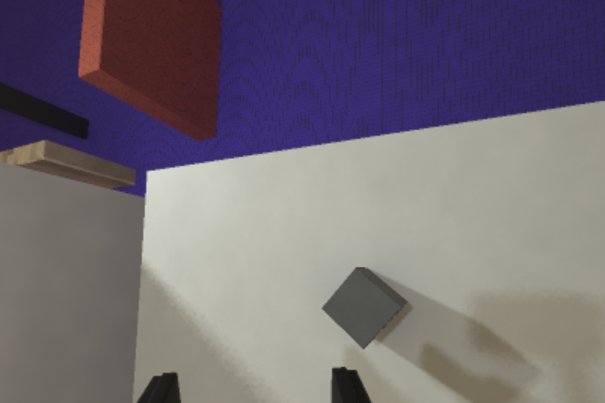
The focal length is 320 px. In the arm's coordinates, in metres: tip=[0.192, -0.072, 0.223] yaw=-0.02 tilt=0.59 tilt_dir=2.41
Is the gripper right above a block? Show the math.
Block: pixel (364, 305)
Where the gripper would land: (357, 326)
Gap right in the image ≈ 0.007 m
Gap up in the image ≈ 0.017 m
Image right, in the arm's axes = (cos(yaw), sin(yaw)) = (cos(-0.02), sin(-0.02)) = (1.000, -0.020)
Image up, in the arm's axes = (-sin(yaw), cos(yaw)) = (0.020, 1.000)
Move = gap right × image right + gap up × image up = 0.007 × (1.000, -0.020) + 0.017 × (0.020, 1.000) = (0.007, 0.017) m
New position = tip + move = (0.192, -0.072) + (0.007, 0.017) = (0.199, -0.055) m
Distance to move = √(0.007² + 0.017²) = 0.018 m
Lined up (within 0.02 m)? 0.018 < 0.02, so yes
